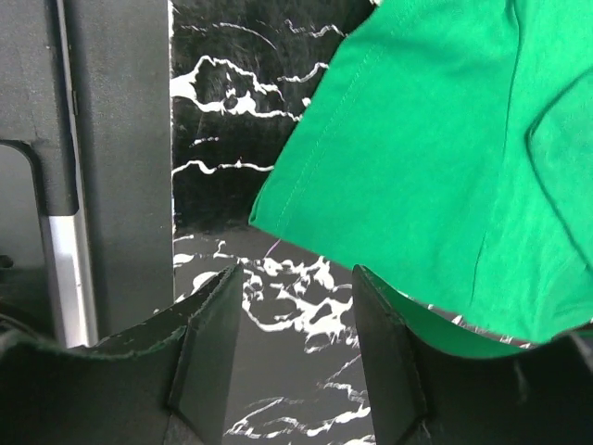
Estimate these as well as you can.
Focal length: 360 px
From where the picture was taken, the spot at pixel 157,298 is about 20.7 centimetres away.
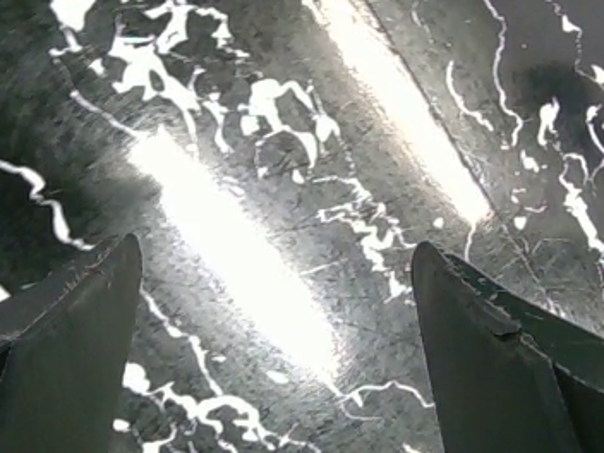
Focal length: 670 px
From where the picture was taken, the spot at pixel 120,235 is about 25.6 centimetres away.
